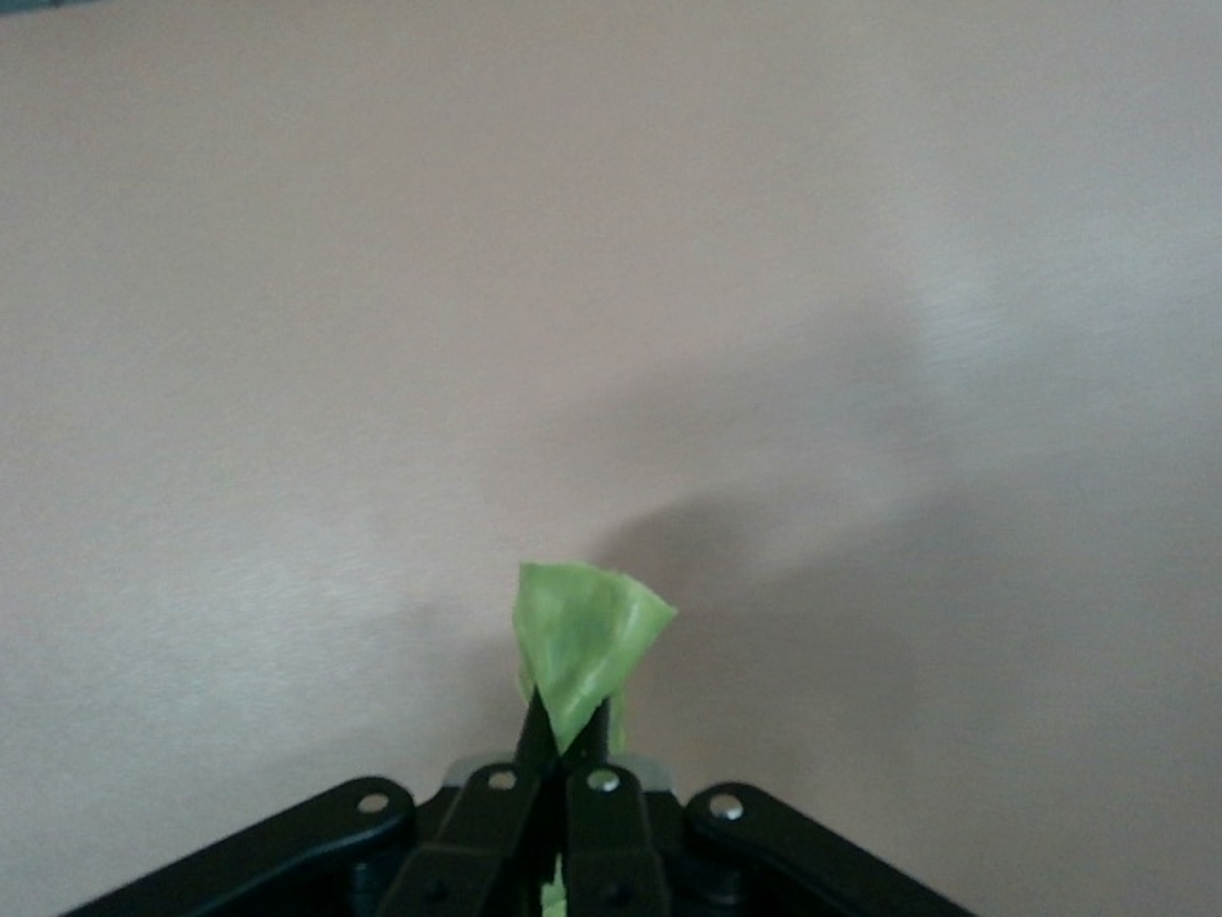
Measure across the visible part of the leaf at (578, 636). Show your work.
Real size ≈ 3.0 cm
Endpoints: (547, 710), (607, 570)
Size in pixels = √((607 - 547)² + (710 - 570)²) = 152 px
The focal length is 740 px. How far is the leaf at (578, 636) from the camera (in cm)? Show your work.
Depth = focal length × real size / size in pixels = 740 × 3.0 / 152 = 14.6 cm
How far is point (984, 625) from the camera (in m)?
0.212
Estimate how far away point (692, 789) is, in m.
0.206
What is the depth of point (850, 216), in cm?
22.0
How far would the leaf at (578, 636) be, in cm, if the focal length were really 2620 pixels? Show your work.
Depth = focal length × real size / size in pixels = 2620 × 3.0 / 152 = 51.7 cm
